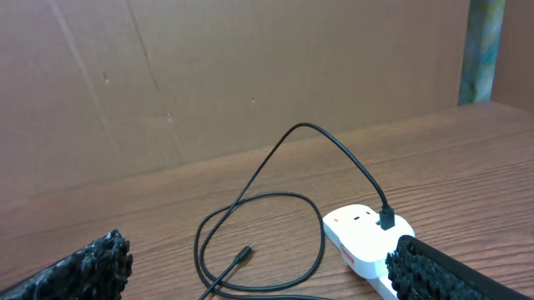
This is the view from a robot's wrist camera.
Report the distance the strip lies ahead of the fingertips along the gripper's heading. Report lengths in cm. 14.0
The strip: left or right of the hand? right
